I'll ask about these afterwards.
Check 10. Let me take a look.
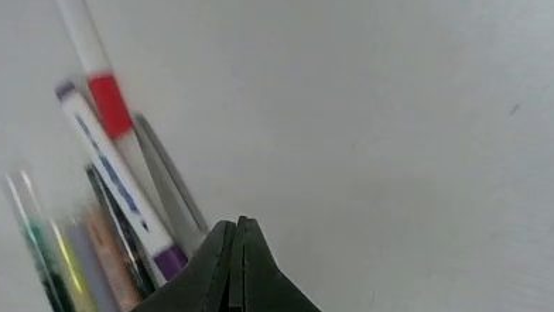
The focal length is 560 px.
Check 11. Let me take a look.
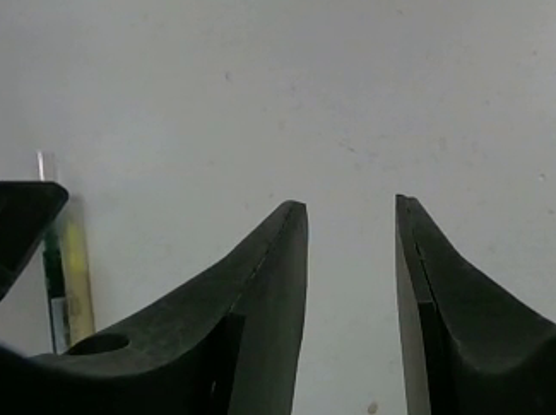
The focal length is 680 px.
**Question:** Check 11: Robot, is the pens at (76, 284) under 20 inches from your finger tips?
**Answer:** yes

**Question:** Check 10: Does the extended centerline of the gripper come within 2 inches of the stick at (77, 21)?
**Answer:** no

